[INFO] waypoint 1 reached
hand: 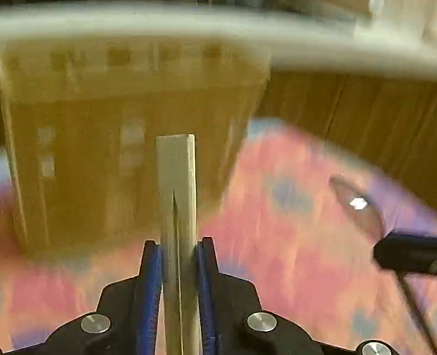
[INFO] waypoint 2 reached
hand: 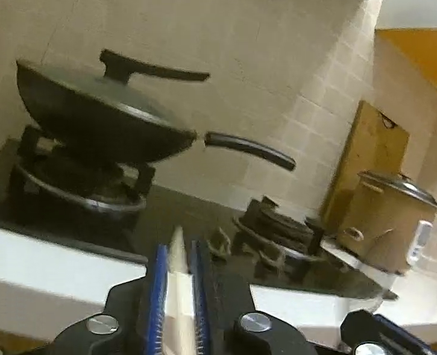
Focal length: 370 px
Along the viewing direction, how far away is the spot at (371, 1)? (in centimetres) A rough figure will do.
107 centimeters
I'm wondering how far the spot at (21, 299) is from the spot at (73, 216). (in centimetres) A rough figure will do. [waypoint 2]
18 centimeters
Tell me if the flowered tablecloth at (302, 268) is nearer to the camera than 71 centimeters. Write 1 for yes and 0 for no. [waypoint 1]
1
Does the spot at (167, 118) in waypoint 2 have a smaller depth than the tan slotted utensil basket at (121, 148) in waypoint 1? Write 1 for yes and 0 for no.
0
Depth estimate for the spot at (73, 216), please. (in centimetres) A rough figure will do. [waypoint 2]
42 centimeters
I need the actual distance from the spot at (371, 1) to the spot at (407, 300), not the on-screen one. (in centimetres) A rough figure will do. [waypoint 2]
94 centimeters
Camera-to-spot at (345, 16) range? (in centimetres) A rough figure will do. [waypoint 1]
92 centimeters
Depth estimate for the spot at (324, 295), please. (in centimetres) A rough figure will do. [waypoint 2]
53 centimeters
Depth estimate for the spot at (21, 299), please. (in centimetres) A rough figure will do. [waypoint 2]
25 centimeters
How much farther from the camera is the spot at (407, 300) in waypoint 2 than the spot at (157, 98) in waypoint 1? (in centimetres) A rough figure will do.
47 centimeters
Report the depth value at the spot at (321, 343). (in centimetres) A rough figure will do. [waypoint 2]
42 centimeters
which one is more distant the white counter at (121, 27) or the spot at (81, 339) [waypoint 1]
The white counter at (121, 27)
